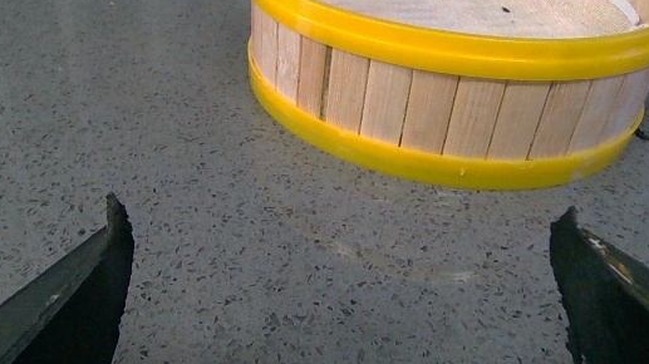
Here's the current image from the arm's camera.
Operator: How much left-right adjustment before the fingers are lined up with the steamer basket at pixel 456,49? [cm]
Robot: Right: 5.2 cm
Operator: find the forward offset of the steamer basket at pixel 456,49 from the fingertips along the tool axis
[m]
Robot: Around 0.099 m
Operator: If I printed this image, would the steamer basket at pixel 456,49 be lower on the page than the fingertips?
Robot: No
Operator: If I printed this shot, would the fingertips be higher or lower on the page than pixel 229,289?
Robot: Higher
